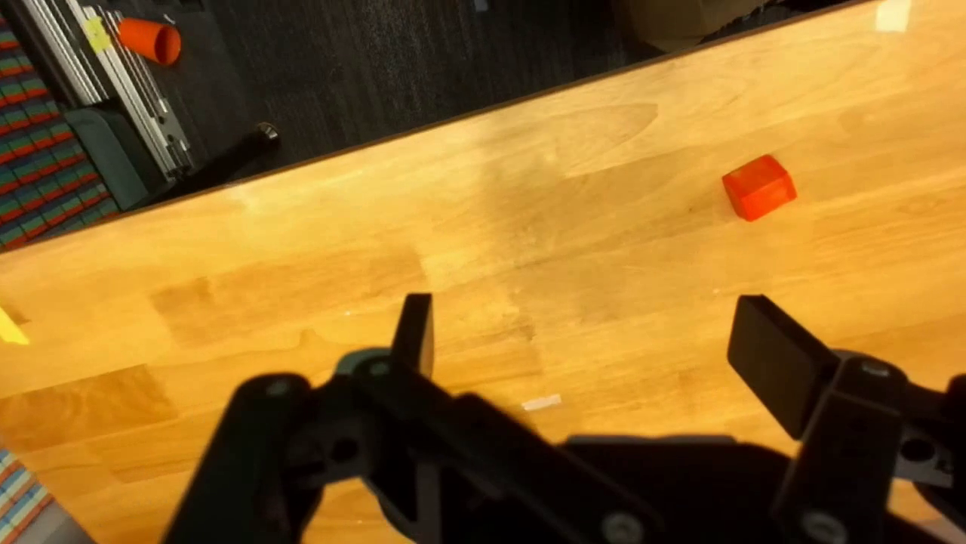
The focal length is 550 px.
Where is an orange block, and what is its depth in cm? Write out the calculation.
Position in the image: (759, 186)
Edge pixels: (747, 163), (771, 210)
Apparent size = √((771 − 747)² + (210 − 163)²) = 53 px
Physical size ≈ 4.5 cm
Distance from the camera = focal length × physical size / apparent size = 550 × 4.5 / 53 = 46.7 cm
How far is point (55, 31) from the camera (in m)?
1.062
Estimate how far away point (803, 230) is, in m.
0.502
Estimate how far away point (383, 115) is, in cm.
125.1
